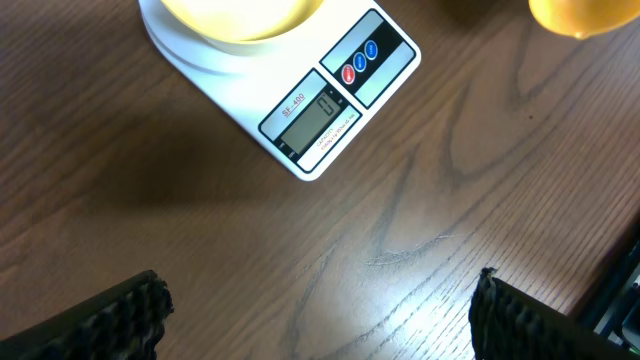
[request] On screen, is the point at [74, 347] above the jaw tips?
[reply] no
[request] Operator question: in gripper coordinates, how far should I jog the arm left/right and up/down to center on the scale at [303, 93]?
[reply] left 1.5 centimeters / up 2.0 centimeters
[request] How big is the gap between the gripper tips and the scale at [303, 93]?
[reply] 19.4 centimeters
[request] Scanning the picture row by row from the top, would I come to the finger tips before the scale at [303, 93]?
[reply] no
